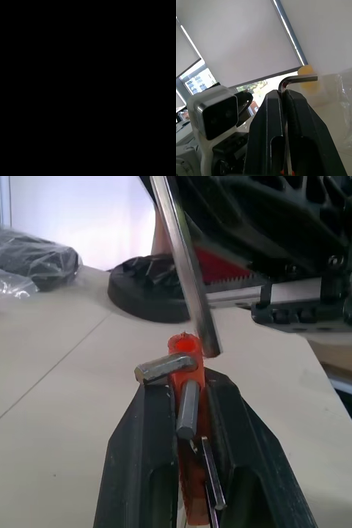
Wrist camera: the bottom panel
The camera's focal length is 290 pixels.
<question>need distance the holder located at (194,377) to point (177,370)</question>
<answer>0.2 inches</answer>
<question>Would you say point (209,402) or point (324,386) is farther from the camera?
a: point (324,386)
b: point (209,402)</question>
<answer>a: point (324,386)</answer>
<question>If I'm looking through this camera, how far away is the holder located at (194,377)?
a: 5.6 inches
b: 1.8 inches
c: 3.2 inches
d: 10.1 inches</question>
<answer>c: 3.2 inches</answer>
